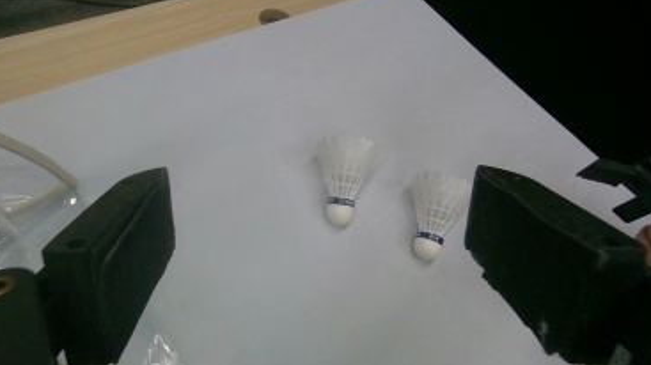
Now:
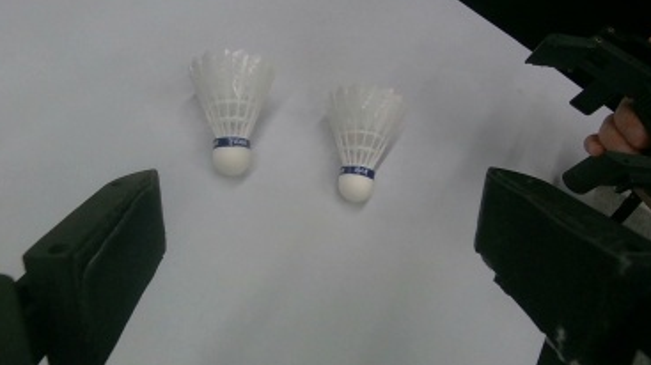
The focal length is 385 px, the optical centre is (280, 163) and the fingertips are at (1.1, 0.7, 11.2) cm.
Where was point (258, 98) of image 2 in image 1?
[365, 171]
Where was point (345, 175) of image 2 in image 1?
[420, 238]
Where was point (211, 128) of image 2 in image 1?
[327, 187]
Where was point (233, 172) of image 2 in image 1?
[339, 223]
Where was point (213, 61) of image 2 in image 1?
[339, 142]
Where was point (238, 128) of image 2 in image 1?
[349, 192]
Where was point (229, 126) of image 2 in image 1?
[343, 189]
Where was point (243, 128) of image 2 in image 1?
[352, 192]
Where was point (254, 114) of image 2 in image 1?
[361, 182]
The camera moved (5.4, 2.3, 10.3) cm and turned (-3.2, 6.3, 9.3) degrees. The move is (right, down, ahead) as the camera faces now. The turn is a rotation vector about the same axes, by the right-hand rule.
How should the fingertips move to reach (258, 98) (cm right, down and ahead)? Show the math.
Same point in image 1: (365, 171)
Lens distortion: small
Corrected for the turn = (365, 171) rotated by (3.2, -6.3, -9.3) degrees = (320, 139)
Shift in x = 320 − 258 = 62 px
Pixels from centre = 320 − 280 = 40 px
Depth = (focal length × move right − pixels from centre × move ahead) ÷ shift = (385 × 5.4 − 40 × 10.3) ÷ 62 = (2079 − 412) ÷ 62 = 1667 ÷ 62 = 26.9 cm
Right of the camera = (x − centre x) × depth ÷ focal length = (258 − 280) × 26.9 ÷ 385 = -1.5 cm
Down from the camera = (y − centre y) × depth ÷ focal length = (98 − 163) × 26.9 ÷ 385 = -4.5 cm
Offset = (right, down, depth) − fingertips = (-1.5, -4.5, 26.9) − (1.1, 0.7, 11.2) = (-2.6, -5.2, 15.7) cm
Is that point where the fingertips would close? no
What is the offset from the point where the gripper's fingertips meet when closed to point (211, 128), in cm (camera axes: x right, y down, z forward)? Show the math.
Same point in image 1: (327, 187)
Lens distortion: small
Corrected for the turn = (327, 187) rotated by (3.2, -6.3, -9.3) degrees = (286, 161)
Shift in x = 286 − 211 = 75 px
Pixels from centre = 286 − 280 = 6 px
Depth = (focal length × move right − pixels from centre × move ahead) ÷ shift = (385 × 5.4 − 6 × 10.3) ÷ 75 = (2079 − 61.8) ÷ 75 = 2017.2 ÷ 75 = 26.9 cm
Right of the camera = (x − centre x) × depth ÷ focal length = (211 − 280) × 26.9 ÷ 385 = -4.8 cm
Down from the camera = (y − centre y) × depth ÷ focal length = (128 − 163) × 26.9 ÷ 385 = -2.4 cm
Offset = (right, down, depth) − fingertips = (-4.8, -2.4, 26.9) − (1.1, 0.7, 11.2) = (-5.9, -3.1, 15.7) cm
Is that point where the fingertips would close? no
